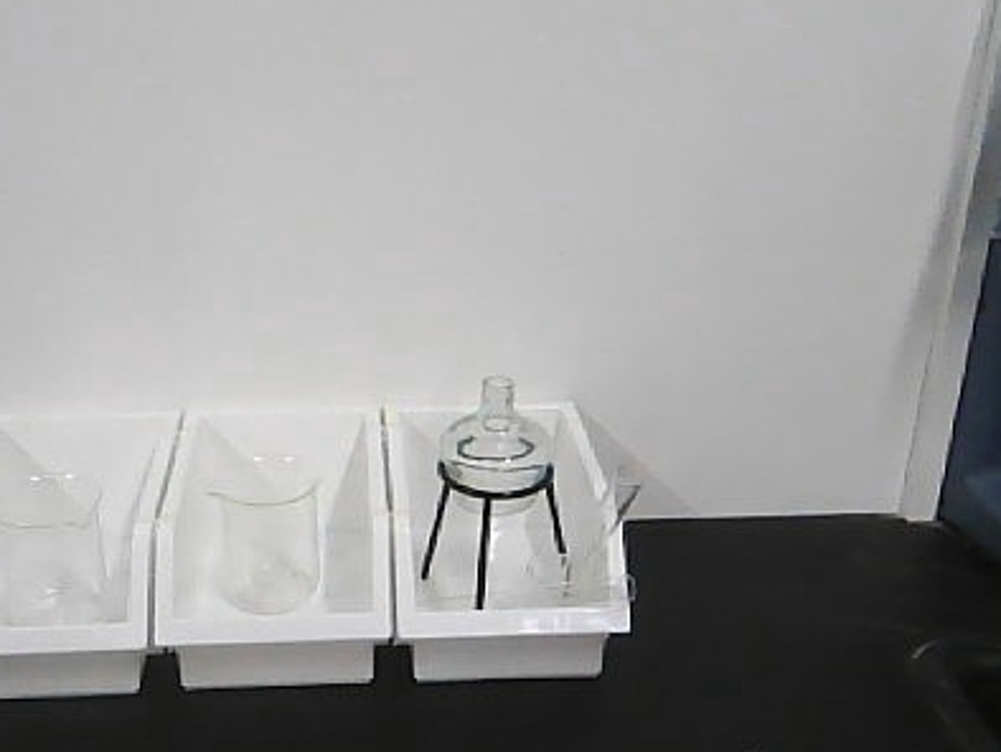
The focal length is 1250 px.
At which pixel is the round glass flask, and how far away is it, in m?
(501, 466), 0.902 m
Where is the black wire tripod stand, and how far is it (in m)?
(491, 491), 0.868 m
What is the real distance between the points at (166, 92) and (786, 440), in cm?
56.4
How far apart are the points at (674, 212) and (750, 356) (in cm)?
14.0
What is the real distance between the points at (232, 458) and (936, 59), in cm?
61.3
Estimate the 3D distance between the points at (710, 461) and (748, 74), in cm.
31.0
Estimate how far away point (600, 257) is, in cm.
96.0
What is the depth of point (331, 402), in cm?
99.7
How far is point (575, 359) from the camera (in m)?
0.993
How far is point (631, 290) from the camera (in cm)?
97.3
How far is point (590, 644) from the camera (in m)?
0.838
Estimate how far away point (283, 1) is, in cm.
87.3
